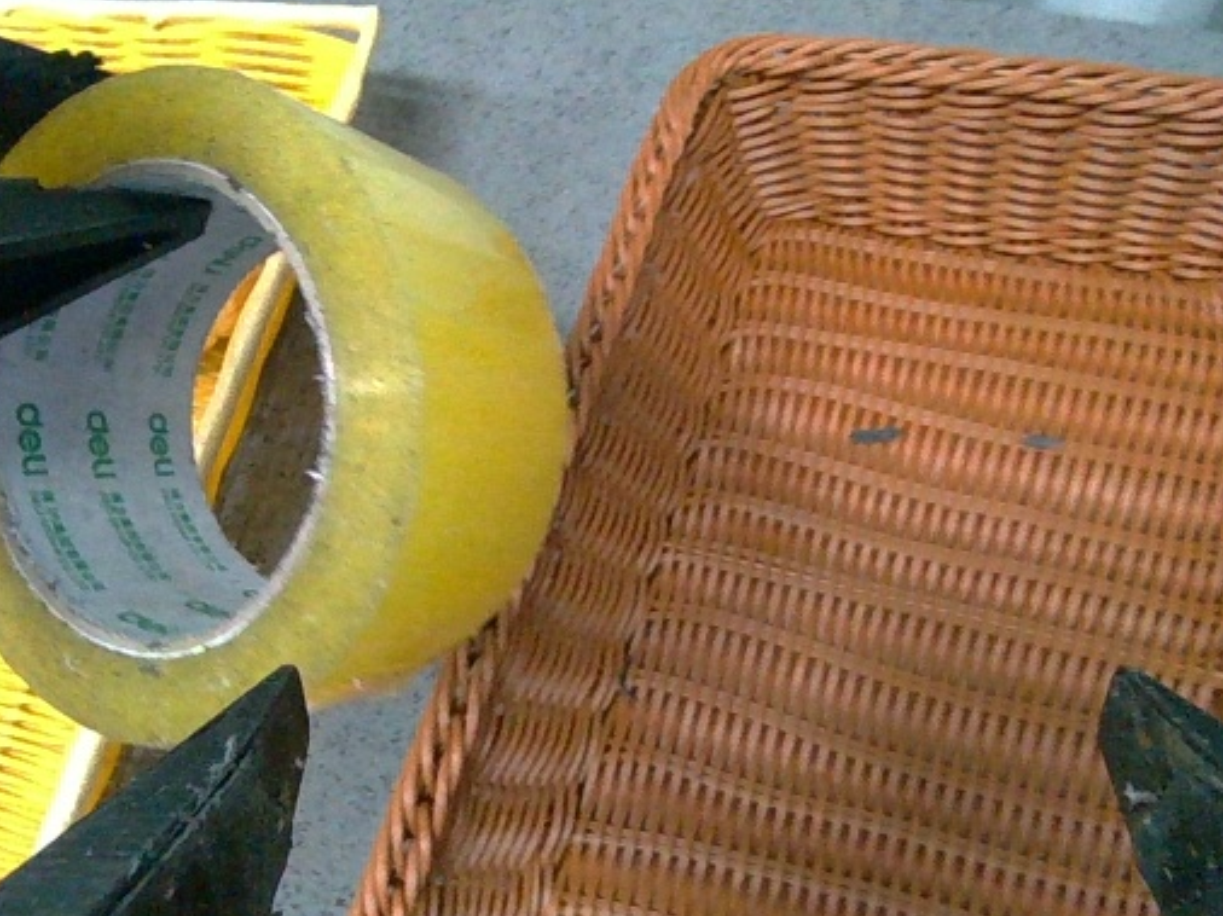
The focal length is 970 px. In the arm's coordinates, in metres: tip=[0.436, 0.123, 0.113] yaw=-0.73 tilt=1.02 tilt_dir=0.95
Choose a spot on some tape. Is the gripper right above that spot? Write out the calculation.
Tape: at (409, 368)
Spot straight below the gripper: (744, 879)
Offset right in the picture ≈ -0.040 m
Offset up in the picture ≈ 0.052 m
Picture right, in the arm's axes = (cos(yaw), sin(yaw)) = (cos(-0.73), sin(-0.73)) = (0.745, -0.667)
Picture up, in the arm's axes = (-sin(yaw), cos(yaw)) = (0.667, 0.745)
Move = offset right × picture right + offset up × picture up = -0.040 × (0.745, -0.667) + 0.052 × (0.667, 0.745) = (0.005, 0.065) m
Goal = tip + move = (0.436, 0.123) + (0.005, 0.065) = (0.441, 0.188) m
Length of the move = √(0.005² + 0.065²) = 0.065 m
Lined up (within 0.02 m)? 0.065 ≥ 0.02, so no
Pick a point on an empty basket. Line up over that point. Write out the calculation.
Empty basket: at (914, 607)
Spot straight below the gripper: (744, 879)
Offset right in the picture ≈ 0.057 m
Offset up in the picture ≈ 0.078 m
Picture right, in the arm's axes = (cos(yaw), sin(yaw)) = (cos(-0.73), sin(-0.73)) = (0.745, -0.667)
Picture up, in the arm's axes = (-sin(yaw), cos(yaw)) = (0.667, 0.745)
Move = offset right × picture right + offset up × picture up = 0.057 × (0.745, -0.667) + 0.078 × (0.667, 0.745) = (0.094, 0.020) m
Goal = tip + move = (0.436, 0.123) + (0.094, 0.020) = (0.530, 0.143) m
Length of the move = √(0.094² + 0.020²) = 0.096 m
Lined up already (within 0.02 m)? 0.096 ≥ 0.02, so no
